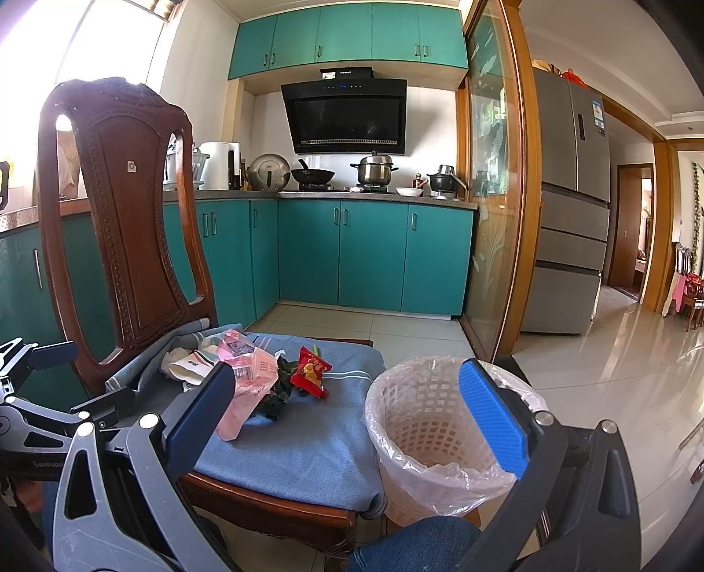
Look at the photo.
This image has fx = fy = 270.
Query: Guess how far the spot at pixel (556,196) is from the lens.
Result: roughly 123.7 centimeters
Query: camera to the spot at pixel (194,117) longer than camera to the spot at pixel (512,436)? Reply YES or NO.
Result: YES
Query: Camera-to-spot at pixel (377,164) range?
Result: roughly 174.2 centimeters
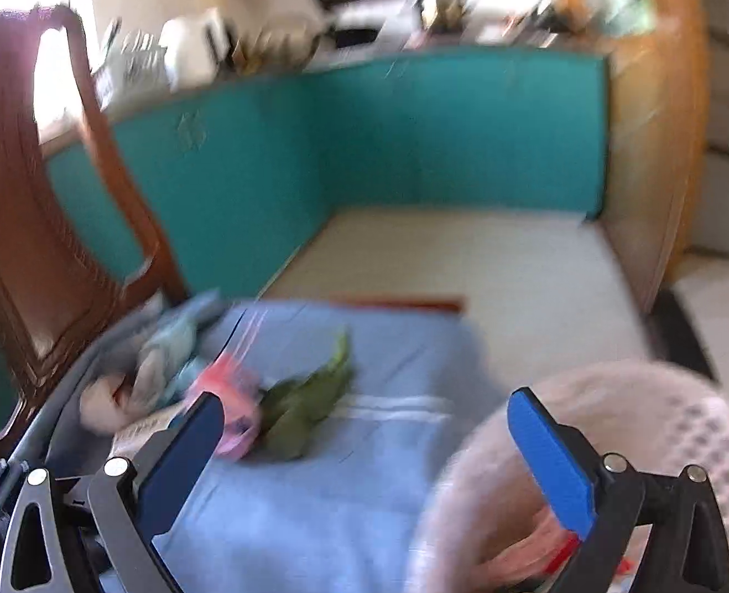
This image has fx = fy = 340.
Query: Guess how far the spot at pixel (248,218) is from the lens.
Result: roughly 110.6 centimeters
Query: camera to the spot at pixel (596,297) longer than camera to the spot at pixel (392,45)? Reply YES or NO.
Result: NO
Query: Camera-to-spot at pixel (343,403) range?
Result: roughly 28.8 centimeters
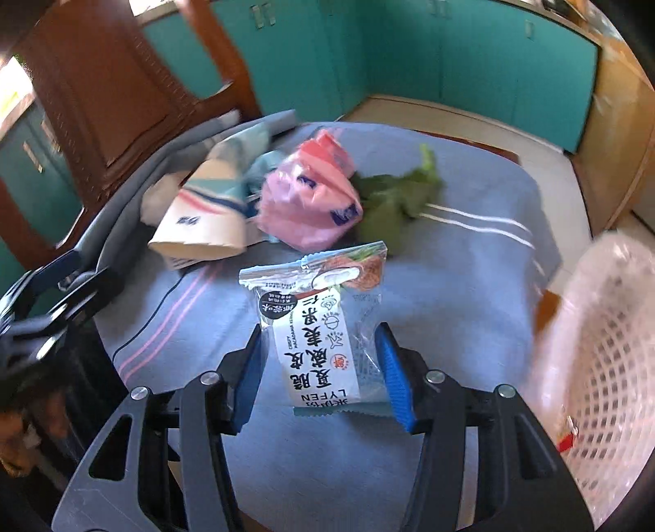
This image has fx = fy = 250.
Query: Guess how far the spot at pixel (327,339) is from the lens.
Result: roughly 10.4 centimeters
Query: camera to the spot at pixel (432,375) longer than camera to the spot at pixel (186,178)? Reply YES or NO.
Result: NO
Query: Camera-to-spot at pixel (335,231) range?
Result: roughly 16.4 centimeters
